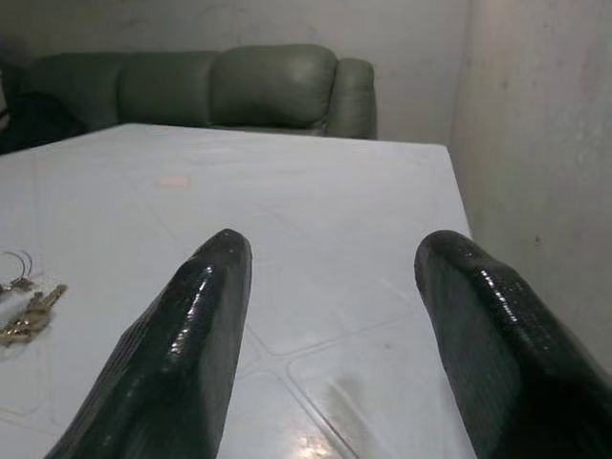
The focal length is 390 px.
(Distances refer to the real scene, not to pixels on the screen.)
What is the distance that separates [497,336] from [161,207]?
45.0 centimetres

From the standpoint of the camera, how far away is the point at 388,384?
214mm

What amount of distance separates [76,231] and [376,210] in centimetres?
32.5

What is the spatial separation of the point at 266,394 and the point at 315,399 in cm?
2.6

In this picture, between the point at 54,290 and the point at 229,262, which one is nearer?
the point at 229,262

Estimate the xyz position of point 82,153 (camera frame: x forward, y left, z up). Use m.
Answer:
(0.808, 0.462, 0.152)

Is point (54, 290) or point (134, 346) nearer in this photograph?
point (134, 346)

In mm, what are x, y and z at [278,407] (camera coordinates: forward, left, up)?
(201, 13, -95)

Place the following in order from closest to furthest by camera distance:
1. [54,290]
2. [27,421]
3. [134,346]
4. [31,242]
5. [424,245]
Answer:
[134,346] → [424,245] → [27,421] → [54,290] → [31,242]

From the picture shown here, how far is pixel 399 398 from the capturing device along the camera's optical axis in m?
0.205

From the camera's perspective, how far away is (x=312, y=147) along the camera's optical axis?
0.841m

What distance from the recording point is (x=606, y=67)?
0.463 metres

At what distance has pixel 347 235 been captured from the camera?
392mm

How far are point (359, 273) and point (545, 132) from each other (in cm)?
49.5

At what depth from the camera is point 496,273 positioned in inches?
2.86

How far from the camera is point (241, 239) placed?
9.6 cm

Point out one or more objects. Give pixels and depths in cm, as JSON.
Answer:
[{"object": "keys", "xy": [25, 315], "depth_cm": 26.8}]

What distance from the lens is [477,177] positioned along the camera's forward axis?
98.1 cm
